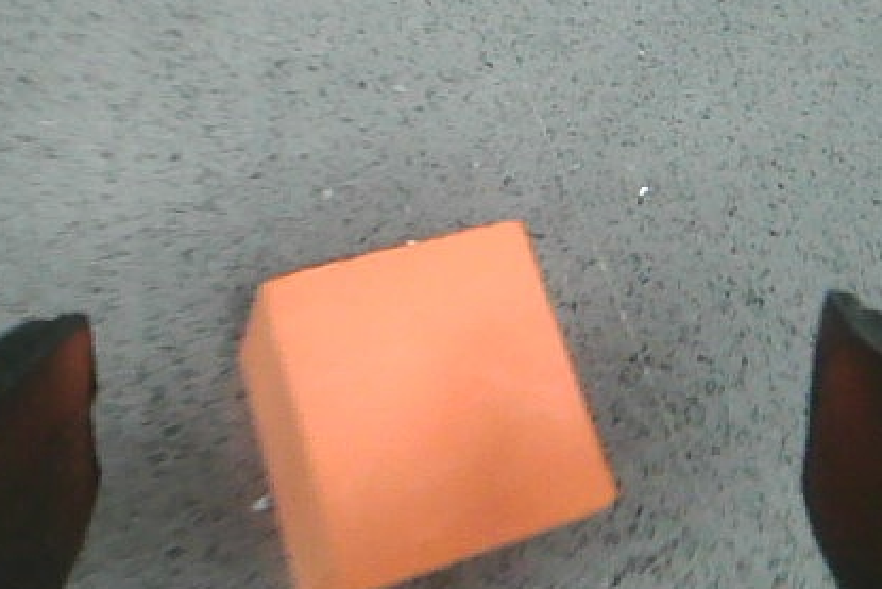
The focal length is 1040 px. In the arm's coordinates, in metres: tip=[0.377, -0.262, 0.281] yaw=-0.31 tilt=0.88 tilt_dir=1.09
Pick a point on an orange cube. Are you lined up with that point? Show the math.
Orange cube: pixel (428, 430)
Going straight down, the gripper lands at: (332, 550)
Offset right in the picture ~ 0.016 m
Offset up in the picture ~ 0.022 m
Picture right, in the arm's axes = (cos(yaw), sin(yaw)) = (cos(-0.31), sin(-0.31)) = (0.952, -0.305)
Picture up, in the arm's axes = (-sin(yaw), cos(yaw)) = (0.305, 0.952)
Move = offset right * picture right + offset up * picture up = 0.016 * (0.952, -0.305) + 0.022 * (0.305, 0.952) = (0.022, 0.016) m
Target = tip + move = (0.377, -0.262) + (0.022, 0.016) = (0.399, -0.246) m
Distance to move = sqrt(0.022**2 + 0.016**2) = 0.027 m
Lined up (within 0.02 m)? 0.027 >= 0.02, so no
